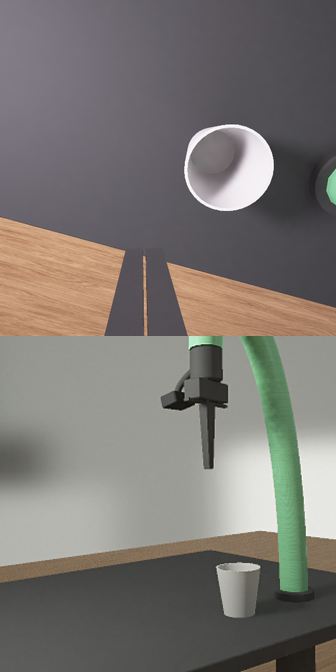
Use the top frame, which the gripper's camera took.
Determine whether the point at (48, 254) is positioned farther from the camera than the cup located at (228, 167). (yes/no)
Yes.
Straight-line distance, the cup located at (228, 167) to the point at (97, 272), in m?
Approx. 0.908 m.
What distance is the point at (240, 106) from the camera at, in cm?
Approx. 42.5 cm.
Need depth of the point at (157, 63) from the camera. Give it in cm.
Approx. 40.8 cm.
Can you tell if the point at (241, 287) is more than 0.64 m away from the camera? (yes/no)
Yes.
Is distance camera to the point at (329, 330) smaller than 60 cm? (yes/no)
No.
